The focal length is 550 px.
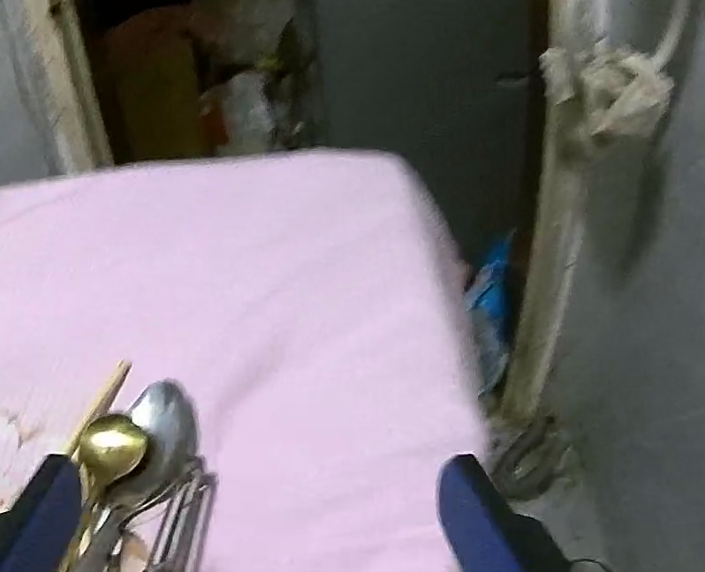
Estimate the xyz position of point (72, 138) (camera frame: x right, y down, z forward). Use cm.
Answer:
(-39.0, -21.9, 68.2)

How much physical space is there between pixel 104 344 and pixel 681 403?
742 millimetres

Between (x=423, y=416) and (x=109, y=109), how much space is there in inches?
30.01

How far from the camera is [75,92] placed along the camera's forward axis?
2.149 feet

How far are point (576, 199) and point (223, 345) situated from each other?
69.6 cm

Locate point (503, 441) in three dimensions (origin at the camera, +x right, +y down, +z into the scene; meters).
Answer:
(0.314, 0.308, 1.045)

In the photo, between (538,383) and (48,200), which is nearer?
(48,200)

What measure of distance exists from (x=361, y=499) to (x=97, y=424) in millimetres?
107

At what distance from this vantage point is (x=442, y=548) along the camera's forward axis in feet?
0.53

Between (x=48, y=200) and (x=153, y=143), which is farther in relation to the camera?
(x=153, y=143)

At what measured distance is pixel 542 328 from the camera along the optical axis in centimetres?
94.3

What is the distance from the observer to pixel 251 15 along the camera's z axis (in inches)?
66.99

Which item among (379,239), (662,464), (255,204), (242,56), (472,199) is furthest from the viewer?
(242,56)

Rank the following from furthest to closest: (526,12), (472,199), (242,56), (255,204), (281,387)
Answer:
1. (242,56)
2. (472,199)
3. (526,12)
4. (255,204)
5. (281,387)

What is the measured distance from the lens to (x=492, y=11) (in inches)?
38.20

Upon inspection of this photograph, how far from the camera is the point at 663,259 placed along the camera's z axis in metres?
0.71

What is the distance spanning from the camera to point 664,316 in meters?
0.71

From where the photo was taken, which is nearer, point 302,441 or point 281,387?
point 302,441

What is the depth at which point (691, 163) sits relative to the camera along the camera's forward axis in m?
0.61

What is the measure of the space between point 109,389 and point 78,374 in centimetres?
2.2

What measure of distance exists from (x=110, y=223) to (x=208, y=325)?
138 mm

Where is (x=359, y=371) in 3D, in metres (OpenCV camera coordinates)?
(0.003, 0.036, 0.231)

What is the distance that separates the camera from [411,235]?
12.67 inches
